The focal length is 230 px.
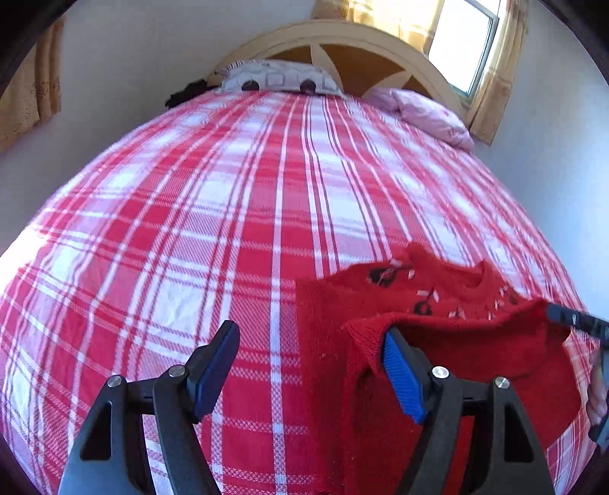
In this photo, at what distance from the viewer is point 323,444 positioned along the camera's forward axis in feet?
0.385

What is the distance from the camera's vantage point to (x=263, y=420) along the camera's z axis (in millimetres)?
131

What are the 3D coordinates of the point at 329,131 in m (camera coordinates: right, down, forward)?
(0.058, -0.340, 0.543)

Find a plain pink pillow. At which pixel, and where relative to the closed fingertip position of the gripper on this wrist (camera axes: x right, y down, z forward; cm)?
(426, 114), offset (59.7, -77.0, 75.5)

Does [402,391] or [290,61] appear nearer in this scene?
[402,391]

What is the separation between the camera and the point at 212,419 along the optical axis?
124 mm

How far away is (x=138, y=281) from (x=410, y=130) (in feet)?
3.548

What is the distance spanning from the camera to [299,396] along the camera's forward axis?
0.149 m

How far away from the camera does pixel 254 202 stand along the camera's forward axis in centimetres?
27.7

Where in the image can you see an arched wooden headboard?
(343, 42)

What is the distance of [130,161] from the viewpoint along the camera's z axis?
29.6 cm

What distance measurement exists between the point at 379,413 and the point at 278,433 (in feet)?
0.227

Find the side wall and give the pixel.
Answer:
(133,65)

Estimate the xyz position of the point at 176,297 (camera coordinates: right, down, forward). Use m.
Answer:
(-0.112, 0.030, 0.177)

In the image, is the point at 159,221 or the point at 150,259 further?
the point at 159,221

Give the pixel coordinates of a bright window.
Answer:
[464, 42]

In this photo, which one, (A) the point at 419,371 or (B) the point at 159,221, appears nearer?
(A) the point at 419,371

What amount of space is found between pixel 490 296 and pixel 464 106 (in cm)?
171.8

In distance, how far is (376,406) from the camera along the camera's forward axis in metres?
0.130

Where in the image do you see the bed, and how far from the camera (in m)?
(228,213), 0.256 m

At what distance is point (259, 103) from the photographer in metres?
0.653

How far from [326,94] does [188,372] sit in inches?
48.70
